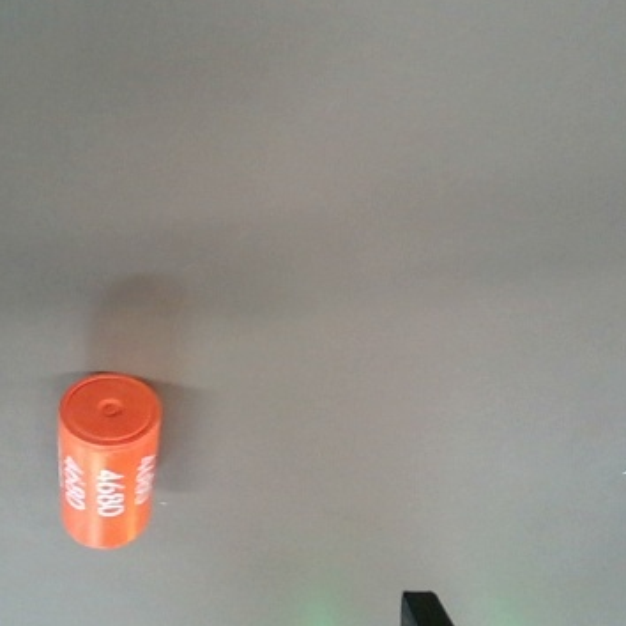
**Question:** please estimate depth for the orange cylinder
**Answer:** Roughly 11.7 inches from the viewpoint.

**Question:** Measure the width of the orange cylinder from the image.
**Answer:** My estimate is 1.7 inches.

